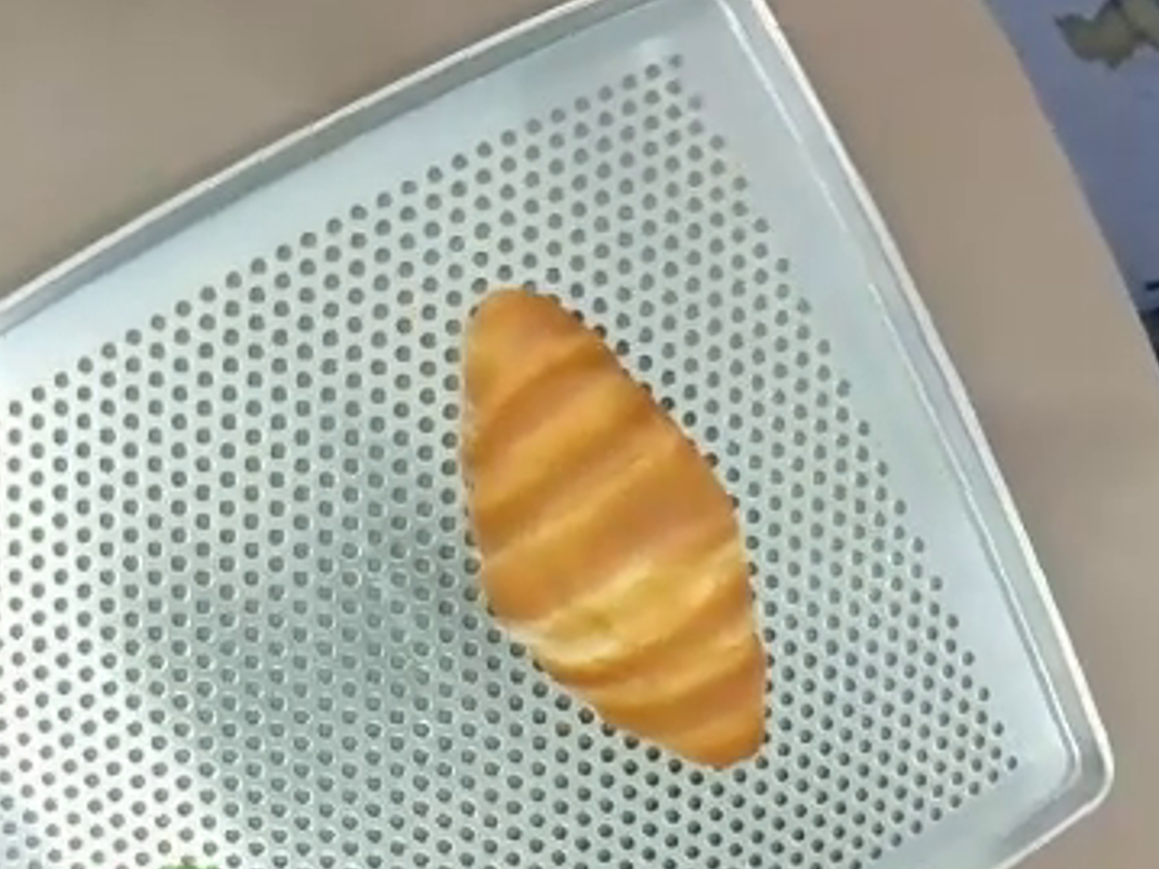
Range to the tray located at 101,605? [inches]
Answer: 12.6 in.
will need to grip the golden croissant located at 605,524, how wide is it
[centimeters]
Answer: 6.7 cm.
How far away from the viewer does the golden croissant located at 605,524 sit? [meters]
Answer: 0.295 m.
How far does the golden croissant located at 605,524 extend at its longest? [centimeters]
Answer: 12.0 cm.
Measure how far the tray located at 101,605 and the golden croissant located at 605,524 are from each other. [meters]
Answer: 0.148 m.
